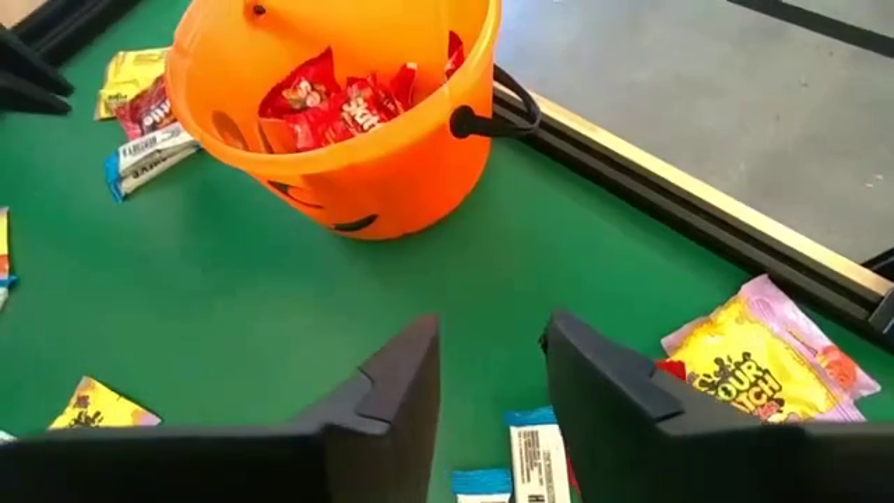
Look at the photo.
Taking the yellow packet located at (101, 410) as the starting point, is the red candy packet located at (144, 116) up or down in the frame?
up
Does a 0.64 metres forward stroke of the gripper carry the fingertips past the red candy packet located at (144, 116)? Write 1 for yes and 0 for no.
1
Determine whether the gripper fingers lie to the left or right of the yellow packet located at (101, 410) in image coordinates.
right
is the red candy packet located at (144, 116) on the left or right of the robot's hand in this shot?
left
